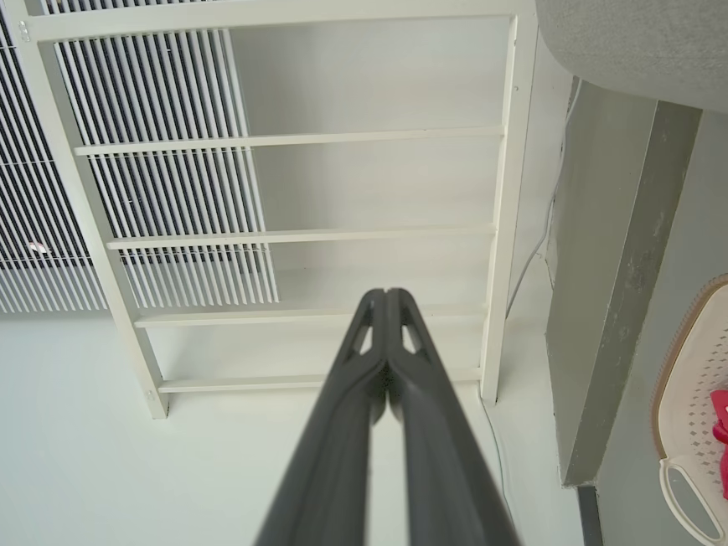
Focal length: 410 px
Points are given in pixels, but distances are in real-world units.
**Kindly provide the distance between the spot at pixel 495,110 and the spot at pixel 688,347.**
26 inches

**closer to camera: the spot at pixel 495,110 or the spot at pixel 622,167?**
The spot at pixel 622,167

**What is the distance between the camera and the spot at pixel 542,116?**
35 inches

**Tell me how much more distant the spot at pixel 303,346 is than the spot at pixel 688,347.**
25 inches

